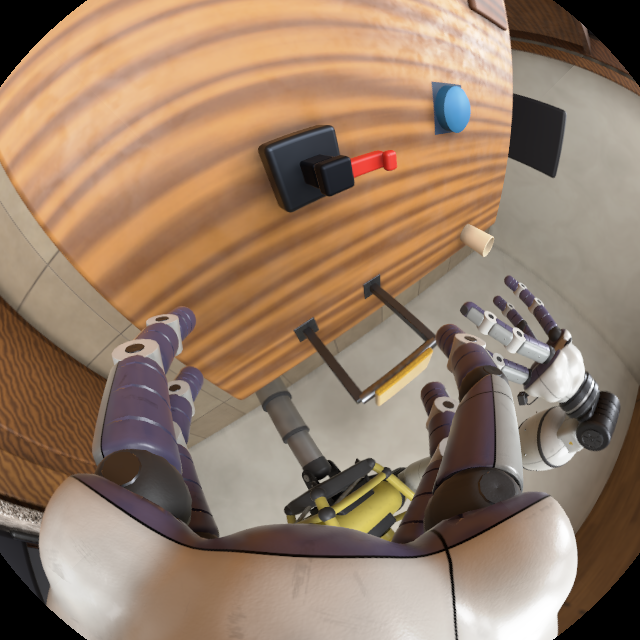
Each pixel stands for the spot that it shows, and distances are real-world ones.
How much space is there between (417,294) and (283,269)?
2.407 metres

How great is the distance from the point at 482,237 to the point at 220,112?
0.659 metres

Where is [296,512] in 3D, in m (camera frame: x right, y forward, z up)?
(-0.088, 0.684, -0.717)

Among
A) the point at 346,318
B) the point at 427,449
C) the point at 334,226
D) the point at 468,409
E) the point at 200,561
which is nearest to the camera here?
the point at 200,561

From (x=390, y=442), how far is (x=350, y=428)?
1.190ft

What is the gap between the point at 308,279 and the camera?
0.394 metres

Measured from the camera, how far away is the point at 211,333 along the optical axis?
1.154 ft

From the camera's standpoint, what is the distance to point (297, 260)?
1.167ft

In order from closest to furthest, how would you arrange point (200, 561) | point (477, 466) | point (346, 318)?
1. point (200, 561)
2. point (477, 466)
3. point (346, 318)

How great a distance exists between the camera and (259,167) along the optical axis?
0.232 metres

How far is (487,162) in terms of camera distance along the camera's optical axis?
17.11 inches

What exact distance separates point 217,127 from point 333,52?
17.5 centimetres

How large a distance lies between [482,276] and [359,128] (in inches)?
115.27

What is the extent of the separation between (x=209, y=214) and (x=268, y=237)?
0.290ft

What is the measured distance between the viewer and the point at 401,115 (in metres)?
0.259

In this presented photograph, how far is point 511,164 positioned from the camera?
1.682 m

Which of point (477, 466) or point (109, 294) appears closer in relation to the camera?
point (477, 466)

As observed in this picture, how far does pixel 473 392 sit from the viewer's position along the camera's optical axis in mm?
88

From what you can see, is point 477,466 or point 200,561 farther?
point 477,466

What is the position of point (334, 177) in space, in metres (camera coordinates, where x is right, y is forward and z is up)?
(0.014, 0.198, 0.135)

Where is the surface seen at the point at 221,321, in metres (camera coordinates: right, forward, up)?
(-0.153, 0.349, -0.002)

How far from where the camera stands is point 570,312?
1.797m

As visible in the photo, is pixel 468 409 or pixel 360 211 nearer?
pixel 468 409
